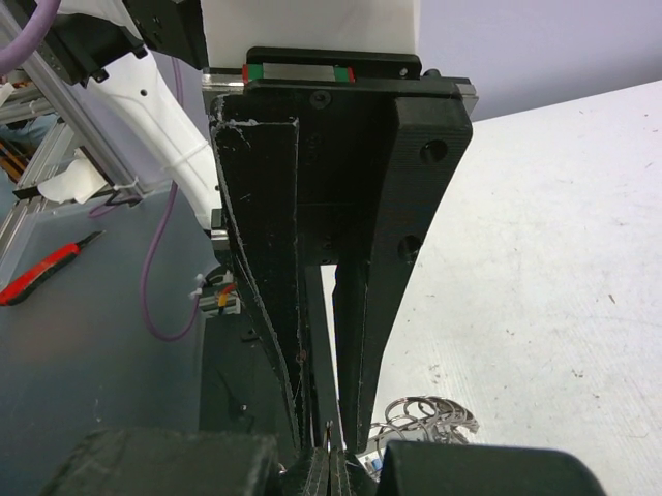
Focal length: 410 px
**Question:** Seen from the camera, which is farther off, point (92, 420) or point (603, 111)?
**Answer:** Point (603, 111).

**Question:** How far is point (620, 227) from me, looking through this camera?
**Answer:** Approximately 52.8 cm.

**Question:** How far away from the viewer does point (529, 408) sit?
**Answer:** Approximately 41.6 cm.

**Question:** distance camera point (439, 420)
**Answer:** Approximately 42.2 cm.

**Question:** Quick one: depth of point (381, 384)?
**Answer:** Approximately 46.4 cm.

**Question:** Tell me the distance between the camera and point (399, 269).
**Answer:** Approximately 12.3 cm.

**Question:** What distance is there between point (381, 384) and point (439, 420)?
**Answer:** Approximately 7.3 cm.

**Question:** Point (529, 408) from point (620, 227), distance?
**Answer:** Approximately 28.4 cm.

